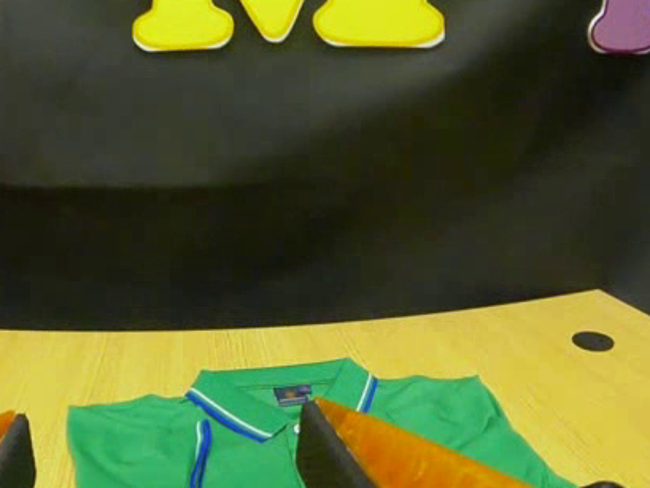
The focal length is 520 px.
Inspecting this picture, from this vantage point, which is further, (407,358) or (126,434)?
(407,358)

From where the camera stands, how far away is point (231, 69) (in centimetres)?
49.8

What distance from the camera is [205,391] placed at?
440 mm

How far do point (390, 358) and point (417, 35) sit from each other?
1.302 ft

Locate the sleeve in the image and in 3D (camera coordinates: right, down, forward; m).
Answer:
(142, 472), at (-0.120, 0.193, 0.322)

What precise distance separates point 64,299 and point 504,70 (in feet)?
2.022

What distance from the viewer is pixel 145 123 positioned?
48.9cm

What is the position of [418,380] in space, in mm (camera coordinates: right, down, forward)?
(102, 153, 499)

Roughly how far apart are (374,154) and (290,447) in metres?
0.351

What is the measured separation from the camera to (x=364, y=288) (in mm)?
617

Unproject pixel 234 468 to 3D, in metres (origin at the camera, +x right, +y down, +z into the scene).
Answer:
(-0.055, 0.189, 0.342)

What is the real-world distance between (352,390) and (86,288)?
1.039ft

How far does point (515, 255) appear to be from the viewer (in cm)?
68.3

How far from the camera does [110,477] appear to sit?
31.0 cm

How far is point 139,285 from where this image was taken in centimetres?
54.1

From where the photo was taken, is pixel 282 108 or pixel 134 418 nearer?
pixel 134 418

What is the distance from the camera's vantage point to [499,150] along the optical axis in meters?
0.621

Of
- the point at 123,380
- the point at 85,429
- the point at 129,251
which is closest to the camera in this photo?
the point at 85,429
